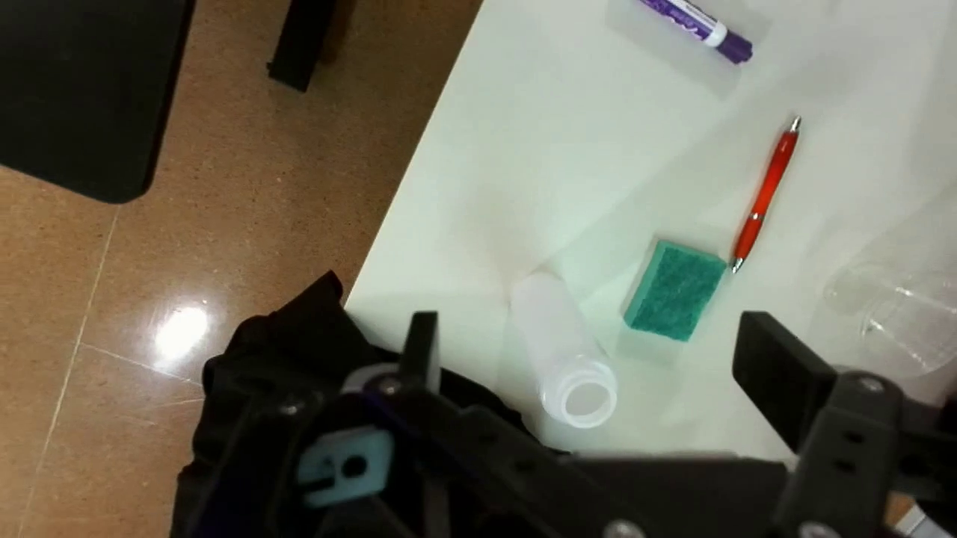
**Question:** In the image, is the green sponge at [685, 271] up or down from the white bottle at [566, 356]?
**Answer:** up

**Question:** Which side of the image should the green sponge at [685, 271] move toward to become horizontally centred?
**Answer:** left

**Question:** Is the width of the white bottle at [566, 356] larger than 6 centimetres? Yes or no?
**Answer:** no

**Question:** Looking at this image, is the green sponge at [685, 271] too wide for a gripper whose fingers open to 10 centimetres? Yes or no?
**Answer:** no

